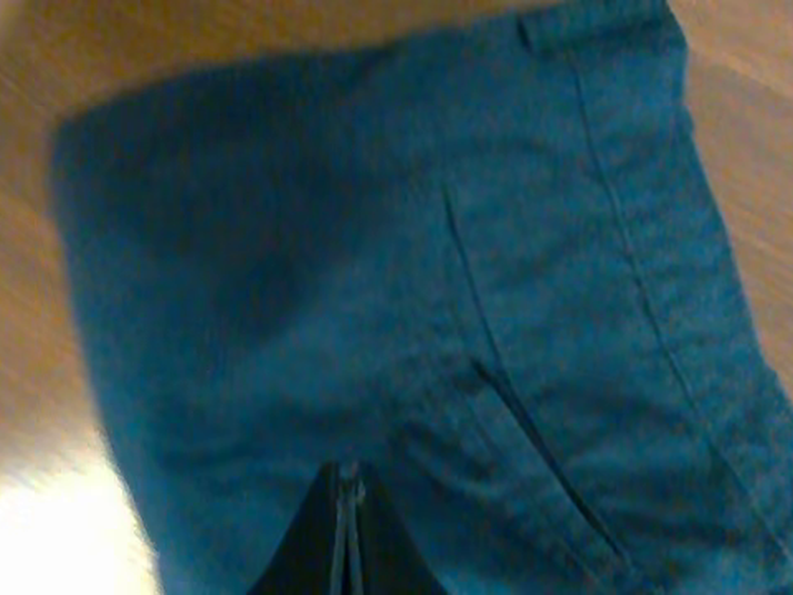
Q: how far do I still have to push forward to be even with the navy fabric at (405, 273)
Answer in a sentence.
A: Along where the gripper points, the separation between its tips and the navy fabric at (405, 273) is 0.214 m.
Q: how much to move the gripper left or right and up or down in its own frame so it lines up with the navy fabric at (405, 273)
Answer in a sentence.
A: In the gripper's own frame, pointing the fingers straight at the navy fabric at (405, 273) calls for a shift of 0.030 m right and 0.051 m down.
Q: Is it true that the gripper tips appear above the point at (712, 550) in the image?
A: Yep.
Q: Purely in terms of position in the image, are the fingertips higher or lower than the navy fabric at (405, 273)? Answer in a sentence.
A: In the image, the fingertips appear lower than the navy fabric at (405, 273).
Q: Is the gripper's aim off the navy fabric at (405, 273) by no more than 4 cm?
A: nope
